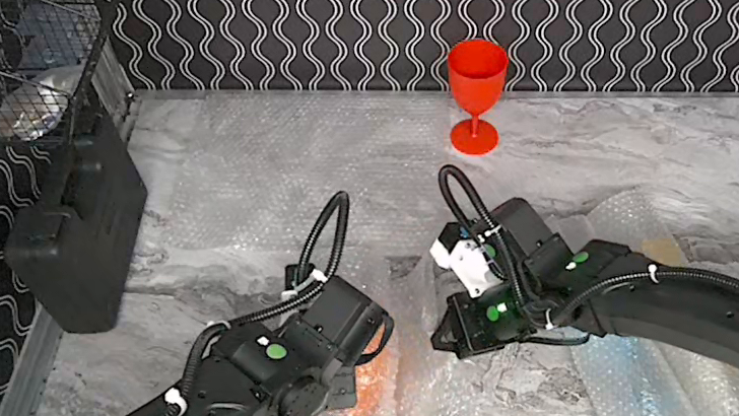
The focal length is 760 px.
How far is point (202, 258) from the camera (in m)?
1.049
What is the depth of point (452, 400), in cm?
83.9
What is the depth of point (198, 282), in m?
1.016
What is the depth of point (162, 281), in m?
1.016
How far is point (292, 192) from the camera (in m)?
1.099
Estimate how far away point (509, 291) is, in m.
0.773
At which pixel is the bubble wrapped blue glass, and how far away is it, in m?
(662, 409), 0.817 m
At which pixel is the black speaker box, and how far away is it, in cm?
(75, 241), 83.6 cm
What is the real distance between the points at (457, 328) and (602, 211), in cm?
30.9
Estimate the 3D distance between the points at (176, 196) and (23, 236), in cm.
26.2
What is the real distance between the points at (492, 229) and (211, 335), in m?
0.275
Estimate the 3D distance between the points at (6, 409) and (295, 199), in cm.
45.0
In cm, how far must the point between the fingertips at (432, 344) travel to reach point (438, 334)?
2.4
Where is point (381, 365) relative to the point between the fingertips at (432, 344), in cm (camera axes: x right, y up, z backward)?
-5.9, -1.9, 2.5
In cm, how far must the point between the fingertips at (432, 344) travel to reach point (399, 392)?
6.7
